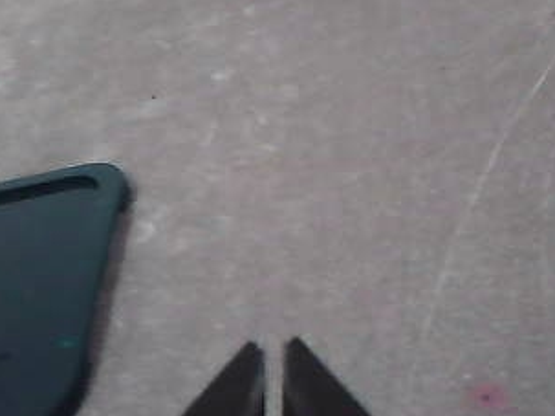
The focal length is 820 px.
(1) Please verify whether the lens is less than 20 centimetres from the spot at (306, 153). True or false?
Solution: false
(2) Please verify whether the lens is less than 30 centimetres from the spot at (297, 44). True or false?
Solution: false
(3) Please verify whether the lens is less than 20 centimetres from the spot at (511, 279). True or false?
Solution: false
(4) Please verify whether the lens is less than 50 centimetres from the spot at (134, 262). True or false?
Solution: true
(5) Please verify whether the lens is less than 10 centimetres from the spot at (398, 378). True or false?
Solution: false
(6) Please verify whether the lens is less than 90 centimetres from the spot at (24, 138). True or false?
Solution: true
